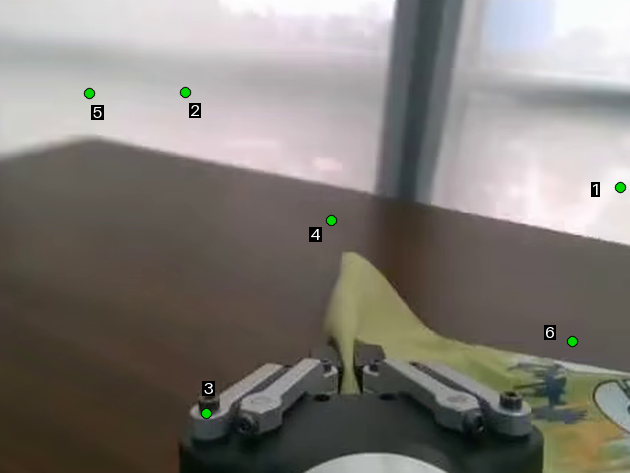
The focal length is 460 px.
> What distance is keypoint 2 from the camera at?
0.939 meters
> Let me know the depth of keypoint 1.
0.663 meters
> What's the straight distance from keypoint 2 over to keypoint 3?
0.893 meters
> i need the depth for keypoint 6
0.390 meters
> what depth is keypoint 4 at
0.629 meters
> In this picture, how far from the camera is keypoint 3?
0.149 meters
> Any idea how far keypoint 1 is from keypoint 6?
0.392 meters
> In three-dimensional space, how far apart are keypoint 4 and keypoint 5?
0.731 meters
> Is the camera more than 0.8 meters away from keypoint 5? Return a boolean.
true
